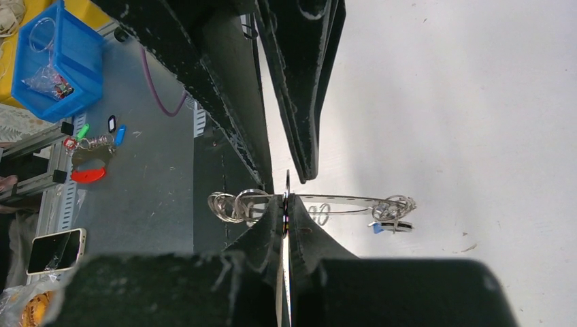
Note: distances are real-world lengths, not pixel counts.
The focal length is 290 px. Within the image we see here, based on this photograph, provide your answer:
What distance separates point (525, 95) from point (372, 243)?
25.6cm

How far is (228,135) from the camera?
117 millimetres

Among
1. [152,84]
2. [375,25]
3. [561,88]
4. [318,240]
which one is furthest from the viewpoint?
[152,84]

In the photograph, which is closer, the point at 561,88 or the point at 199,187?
the point at 561,88

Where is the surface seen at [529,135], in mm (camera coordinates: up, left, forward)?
(36, -278, 337)

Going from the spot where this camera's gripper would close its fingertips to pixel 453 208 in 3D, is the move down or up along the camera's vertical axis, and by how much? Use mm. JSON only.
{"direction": "down", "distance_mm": 32}

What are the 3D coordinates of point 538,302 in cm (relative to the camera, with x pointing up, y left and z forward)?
(-13.8, -25.3, 29.5)

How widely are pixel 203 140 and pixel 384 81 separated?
325 mm

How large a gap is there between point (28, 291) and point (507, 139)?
0.861m

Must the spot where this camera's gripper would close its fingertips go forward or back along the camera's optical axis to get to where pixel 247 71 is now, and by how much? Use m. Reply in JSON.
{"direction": "back", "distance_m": 0.022}

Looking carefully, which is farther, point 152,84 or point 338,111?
point 152,84

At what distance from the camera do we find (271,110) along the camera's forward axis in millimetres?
494

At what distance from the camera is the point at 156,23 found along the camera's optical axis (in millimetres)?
81

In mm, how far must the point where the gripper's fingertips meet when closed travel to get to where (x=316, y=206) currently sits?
273

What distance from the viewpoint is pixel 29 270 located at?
0.629 metres

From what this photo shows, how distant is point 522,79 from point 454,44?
0.310 feet

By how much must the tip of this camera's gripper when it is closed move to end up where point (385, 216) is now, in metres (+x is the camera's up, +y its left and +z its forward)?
(-0.047, -0.124, 0.223)

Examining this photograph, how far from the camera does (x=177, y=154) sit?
21.94 inches

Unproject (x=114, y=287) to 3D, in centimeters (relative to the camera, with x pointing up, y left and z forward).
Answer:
(-1.3, 1.9, 3.1)

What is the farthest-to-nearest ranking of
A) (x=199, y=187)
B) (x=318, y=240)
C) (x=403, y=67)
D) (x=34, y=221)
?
(x=34, y=221), (x=199, y=187), (x=403, y=67), (x=318, y=240)

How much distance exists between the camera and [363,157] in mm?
409

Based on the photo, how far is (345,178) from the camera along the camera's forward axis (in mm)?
410

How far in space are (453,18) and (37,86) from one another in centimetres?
88.4

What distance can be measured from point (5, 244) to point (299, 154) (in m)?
1.056

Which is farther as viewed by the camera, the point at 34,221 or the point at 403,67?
the point at 34,221

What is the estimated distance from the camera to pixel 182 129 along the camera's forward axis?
22.43 inches

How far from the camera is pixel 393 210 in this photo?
14.57 inches
